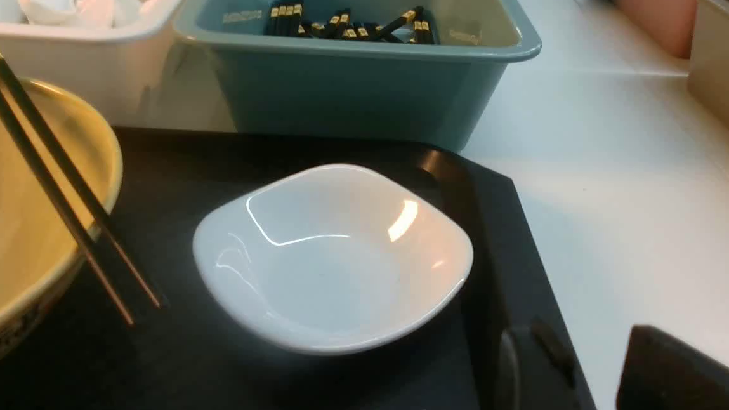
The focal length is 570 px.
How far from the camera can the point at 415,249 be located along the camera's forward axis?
0.31 metres

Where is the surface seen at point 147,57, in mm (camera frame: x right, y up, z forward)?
(-142, 96, 382)

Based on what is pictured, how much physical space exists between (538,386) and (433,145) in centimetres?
31.9

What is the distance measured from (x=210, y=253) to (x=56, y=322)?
0.08m

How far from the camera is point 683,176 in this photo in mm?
413

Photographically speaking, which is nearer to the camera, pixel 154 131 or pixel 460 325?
pixel 460 325

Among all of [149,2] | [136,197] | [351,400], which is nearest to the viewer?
[351,400]

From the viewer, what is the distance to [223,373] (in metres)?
0.26

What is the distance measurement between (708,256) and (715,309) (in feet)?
0.15

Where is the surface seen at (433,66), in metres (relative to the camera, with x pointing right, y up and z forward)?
(0.042, 0.085, 0.355)

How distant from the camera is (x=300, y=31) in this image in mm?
558

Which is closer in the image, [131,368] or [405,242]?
[131,368]

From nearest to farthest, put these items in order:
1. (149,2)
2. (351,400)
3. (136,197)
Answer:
(351,400) → (136,197) → (149,2)

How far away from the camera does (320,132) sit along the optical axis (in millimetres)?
407

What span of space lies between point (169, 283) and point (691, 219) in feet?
1.06

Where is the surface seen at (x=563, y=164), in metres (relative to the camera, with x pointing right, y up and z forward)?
(0.144, 0.029, 0.419)

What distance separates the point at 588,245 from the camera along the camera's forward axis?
349mm

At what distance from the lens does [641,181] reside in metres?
0.41

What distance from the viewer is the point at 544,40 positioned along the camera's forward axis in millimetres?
600

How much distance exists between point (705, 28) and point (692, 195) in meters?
0.15

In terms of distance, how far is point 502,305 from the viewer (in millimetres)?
263

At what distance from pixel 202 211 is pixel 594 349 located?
23.3 cm

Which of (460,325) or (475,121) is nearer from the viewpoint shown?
(460,325)
